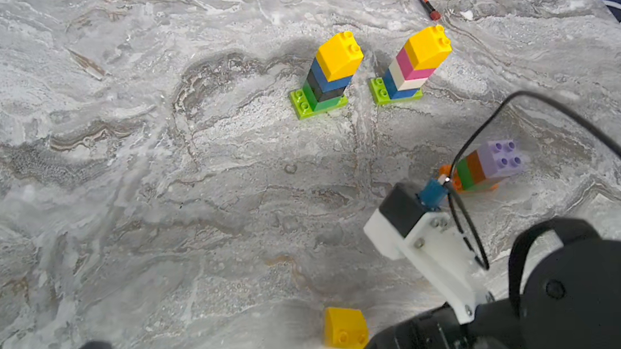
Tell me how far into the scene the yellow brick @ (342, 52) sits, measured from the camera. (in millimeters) 372
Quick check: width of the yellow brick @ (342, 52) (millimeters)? 42
